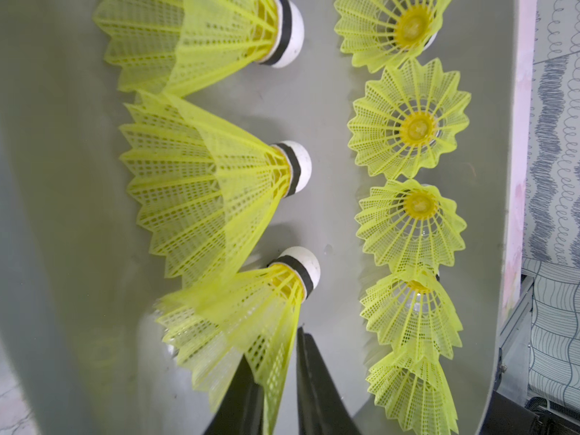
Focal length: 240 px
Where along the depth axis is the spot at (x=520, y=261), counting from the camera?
18 inches, roughly.

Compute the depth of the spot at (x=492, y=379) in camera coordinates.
About 9 inches.

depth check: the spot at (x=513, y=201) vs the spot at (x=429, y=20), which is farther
I'd go with the spot at (x=513, y=201).

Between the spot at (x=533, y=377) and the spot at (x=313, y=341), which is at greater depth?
It's the spot at (x=533, y=377).

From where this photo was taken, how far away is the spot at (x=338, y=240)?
Close to 7 inches.

